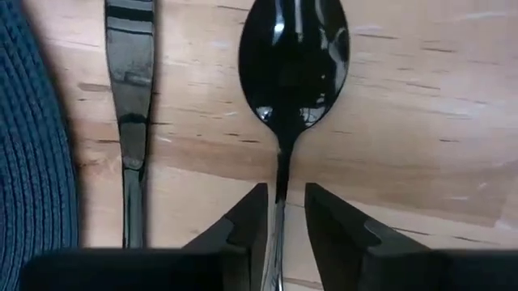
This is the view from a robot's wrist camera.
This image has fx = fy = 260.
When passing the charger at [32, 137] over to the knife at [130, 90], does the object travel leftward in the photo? No.
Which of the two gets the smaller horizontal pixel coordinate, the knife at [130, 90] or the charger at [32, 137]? The charger.
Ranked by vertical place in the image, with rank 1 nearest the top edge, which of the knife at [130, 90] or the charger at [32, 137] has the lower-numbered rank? The knife.
